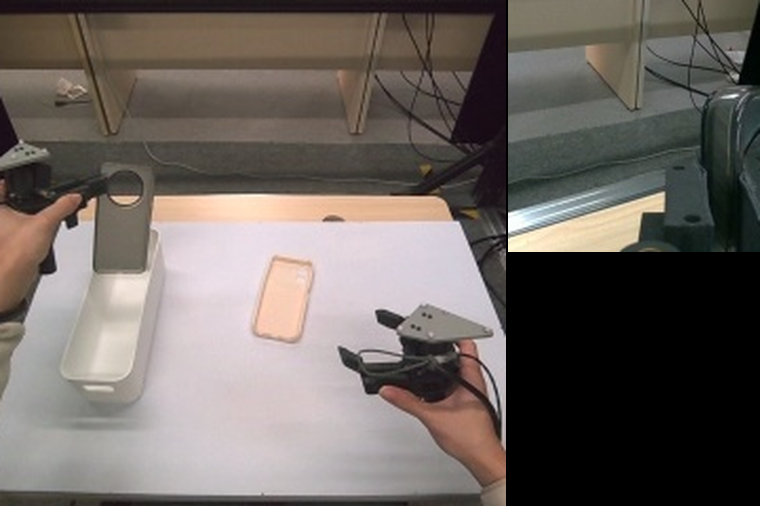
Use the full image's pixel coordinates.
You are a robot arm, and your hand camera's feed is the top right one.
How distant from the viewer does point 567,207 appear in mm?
1368

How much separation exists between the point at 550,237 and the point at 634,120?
1421 mm

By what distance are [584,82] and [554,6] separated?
1.964 feet

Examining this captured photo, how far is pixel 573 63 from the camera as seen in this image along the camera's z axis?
2.290m

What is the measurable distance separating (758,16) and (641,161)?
69.0 centimetres

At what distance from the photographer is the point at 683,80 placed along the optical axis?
219.4 cm

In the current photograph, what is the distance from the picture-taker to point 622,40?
67.87 inches

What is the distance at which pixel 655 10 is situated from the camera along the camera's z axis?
166.0cm

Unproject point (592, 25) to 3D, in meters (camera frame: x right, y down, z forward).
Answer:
(-0.152, -0.379, 1.639)

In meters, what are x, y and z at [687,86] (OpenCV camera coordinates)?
(0.280, -0.204, 2.142)

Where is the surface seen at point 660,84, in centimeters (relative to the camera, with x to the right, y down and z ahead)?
(14.2, -21.0, 213.5)

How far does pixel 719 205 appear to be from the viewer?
0.324 ft

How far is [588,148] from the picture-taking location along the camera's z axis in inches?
64.70

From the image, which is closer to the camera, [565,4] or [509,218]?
[509,218]

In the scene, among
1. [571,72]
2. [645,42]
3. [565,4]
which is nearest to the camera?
[565,4]

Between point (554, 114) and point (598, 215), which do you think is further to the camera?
point (554, 114)

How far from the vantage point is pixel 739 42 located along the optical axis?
2.093 m

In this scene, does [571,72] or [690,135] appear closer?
[690,135]

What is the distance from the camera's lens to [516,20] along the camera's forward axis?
1.524 metres

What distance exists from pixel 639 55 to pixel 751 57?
0.462 m

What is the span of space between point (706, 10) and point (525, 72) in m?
0.965

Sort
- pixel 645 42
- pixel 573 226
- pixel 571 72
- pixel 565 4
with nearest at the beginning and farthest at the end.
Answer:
pixel 573 226, pixel 565 4, pixel 645 42, pixel 571 72

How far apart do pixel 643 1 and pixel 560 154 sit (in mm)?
665
